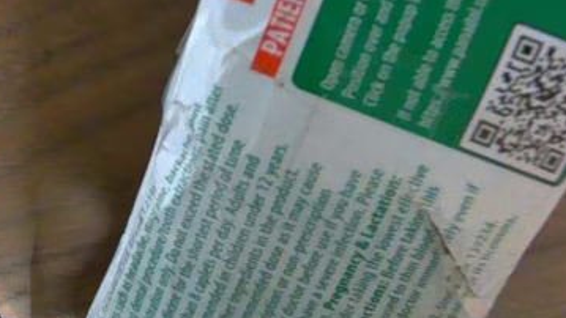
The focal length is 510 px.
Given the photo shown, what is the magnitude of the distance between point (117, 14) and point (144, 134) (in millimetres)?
21

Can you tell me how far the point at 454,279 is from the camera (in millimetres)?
64

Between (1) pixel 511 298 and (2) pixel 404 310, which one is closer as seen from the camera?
(2) pixel 404 310

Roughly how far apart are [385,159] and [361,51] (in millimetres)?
12

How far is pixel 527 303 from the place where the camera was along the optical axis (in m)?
0.10

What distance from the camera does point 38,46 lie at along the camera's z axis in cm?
8.4

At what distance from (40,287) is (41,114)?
35 mm

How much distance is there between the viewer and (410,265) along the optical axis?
0.06 meters

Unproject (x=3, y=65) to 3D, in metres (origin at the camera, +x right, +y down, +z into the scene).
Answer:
(-0.049, -0.017, 0.084)

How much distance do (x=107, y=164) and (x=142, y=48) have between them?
2.2 centimetres

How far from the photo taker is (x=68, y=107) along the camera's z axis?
0.285ft

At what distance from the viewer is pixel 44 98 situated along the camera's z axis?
3.40 inches

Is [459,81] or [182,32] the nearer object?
[459,81]

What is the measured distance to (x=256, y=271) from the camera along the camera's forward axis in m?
0.06

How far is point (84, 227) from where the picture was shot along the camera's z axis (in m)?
0.09

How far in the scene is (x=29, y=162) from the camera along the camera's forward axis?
8.9cm

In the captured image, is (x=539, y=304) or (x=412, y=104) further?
(x=539, y=304)

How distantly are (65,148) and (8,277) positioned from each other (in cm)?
3.0

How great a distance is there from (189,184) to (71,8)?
4.4cm

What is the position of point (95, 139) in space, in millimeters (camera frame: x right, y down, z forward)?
(-34, -4, 88)

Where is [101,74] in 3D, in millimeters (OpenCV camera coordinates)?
(-32, -15, 86)
